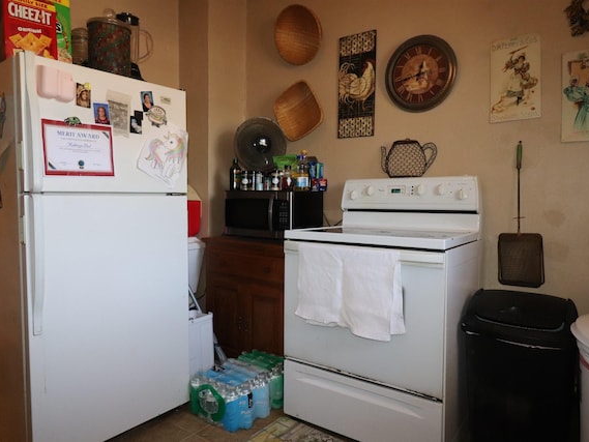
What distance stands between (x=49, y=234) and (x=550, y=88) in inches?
88.9

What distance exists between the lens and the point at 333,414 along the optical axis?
185 centimetres

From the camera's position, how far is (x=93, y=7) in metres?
2.52

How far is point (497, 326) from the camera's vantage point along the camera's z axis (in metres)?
1.57

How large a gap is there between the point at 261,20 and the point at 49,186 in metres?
2.09

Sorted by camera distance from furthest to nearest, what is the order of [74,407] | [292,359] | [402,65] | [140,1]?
[140,1]
[402,65]
[292,359]
[74,407]

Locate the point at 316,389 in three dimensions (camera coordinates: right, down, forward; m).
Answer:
(0.10, 0.78, 1.90)

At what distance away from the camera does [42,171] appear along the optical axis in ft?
4.95

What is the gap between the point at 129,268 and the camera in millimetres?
1816

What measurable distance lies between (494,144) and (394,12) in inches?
38.1

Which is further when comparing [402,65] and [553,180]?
[402,65]

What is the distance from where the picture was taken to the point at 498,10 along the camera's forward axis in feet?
6.72

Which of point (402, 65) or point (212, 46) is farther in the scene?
point (212, 46)

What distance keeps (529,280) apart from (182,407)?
186 cm

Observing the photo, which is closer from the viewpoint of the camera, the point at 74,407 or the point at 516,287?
the point at 74,407

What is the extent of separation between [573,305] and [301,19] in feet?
7.34

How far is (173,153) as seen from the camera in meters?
1.96

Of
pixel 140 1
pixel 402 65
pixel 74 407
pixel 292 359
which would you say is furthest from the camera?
pixel 140 1

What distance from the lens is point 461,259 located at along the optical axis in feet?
5.62

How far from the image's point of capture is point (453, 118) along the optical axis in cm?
220

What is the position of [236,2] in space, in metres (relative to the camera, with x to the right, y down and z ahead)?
(-0.43, -1.61, 3.03)

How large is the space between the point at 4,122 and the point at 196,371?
1.50m

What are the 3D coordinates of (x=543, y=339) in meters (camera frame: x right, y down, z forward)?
(0.90, 0.43, 1.48)
